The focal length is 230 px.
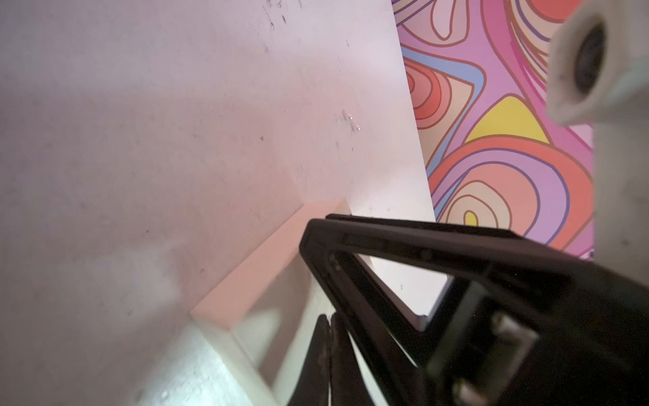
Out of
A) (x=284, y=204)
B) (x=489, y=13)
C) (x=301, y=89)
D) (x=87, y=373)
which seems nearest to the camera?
(x=87, y=373)

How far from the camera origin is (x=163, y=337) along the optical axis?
92 mm

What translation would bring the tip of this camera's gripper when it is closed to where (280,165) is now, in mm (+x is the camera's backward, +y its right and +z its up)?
(-56, -30, 71)

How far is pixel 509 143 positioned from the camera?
0.392 metres

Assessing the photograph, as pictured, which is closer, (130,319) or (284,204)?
(130,319)

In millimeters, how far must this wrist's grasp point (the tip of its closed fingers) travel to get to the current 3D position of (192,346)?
60

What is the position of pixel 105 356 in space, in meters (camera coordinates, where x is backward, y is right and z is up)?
(-0.079, -0.077, -0.052)

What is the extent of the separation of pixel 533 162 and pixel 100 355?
0.532m

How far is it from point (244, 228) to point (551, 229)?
50.4 cm

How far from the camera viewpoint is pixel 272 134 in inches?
5.85

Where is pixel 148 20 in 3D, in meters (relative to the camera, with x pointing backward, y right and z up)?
(-0.102, -0.080, 0.075)

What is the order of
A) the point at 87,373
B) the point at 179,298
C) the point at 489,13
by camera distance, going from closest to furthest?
the point at 87,373
the point at 179,298
the point at 489,13

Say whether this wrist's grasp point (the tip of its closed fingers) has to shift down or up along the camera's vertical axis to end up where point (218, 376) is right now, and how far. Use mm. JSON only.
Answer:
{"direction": "down", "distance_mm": 27}

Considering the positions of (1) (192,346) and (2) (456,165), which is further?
(2) (456,165)

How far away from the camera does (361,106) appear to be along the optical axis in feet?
0.831

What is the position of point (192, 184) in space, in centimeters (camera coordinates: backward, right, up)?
(-10.8, -6.4, 0.7)

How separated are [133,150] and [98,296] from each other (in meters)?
0.052

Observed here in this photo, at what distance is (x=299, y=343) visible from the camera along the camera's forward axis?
0.107 meters

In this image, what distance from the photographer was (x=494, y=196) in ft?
1.393

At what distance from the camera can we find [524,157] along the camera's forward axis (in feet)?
1.264

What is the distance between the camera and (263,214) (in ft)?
0.445

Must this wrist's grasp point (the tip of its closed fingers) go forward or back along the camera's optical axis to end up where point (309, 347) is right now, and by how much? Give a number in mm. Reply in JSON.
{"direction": "back", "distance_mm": 21}

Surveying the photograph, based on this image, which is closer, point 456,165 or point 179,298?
point 179,298

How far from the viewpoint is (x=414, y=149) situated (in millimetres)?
384

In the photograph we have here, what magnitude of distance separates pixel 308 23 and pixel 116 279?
21.3 cm

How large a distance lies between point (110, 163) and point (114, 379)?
0.073 meters

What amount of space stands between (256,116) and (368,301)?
0.116 m
